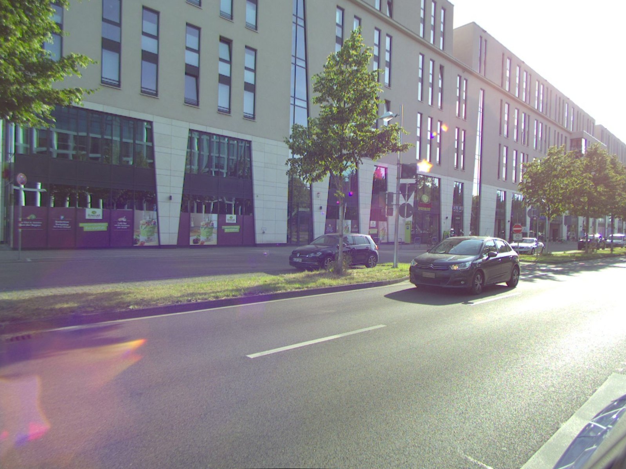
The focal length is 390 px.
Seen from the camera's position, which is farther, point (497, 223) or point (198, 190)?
point (497, 223)

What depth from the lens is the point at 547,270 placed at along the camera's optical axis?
679 inches

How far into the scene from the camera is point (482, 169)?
163ft

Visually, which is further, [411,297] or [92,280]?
[92,280]

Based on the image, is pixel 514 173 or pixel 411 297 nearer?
pixel 411 297

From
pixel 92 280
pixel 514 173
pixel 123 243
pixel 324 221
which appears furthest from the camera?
pixel 514 173

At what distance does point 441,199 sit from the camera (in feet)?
140

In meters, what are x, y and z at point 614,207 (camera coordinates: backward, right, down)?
(-33.97, 25.11, -2.19)

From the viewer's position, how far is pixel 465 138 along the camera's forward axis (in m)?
46.1

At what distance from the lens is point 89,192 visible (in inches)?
748

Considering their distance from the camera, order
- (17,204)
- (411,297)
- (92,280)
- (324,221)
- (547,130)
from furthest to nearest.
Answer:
(547,130)
(324,221)
(17,204)
(92,280)
(411,297)

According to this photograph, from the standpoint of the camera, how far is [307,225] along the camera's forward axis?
99.0ft

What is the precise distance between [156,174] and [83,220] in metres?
4.39

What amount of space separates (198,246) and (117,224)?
479 cm

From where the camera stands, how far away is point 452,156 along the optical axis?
43744mm

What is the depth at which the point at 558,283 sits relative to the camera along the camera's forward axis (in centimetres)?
1264

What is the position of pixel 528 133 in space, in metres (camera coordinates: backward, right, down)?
(-59.19, 31.70, -14.44)

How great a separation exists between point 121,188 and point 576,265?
78.3ft

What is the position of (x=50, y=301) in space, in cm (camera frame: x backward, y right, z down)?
(-673, -472, 116)

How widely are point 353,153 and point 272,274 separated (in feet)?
14.9

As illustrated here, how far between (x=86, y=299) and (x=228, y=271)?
7065mm

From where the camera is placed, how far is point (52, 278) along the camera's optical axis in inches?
435

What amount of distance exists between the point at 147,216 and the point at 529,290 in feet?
59.9
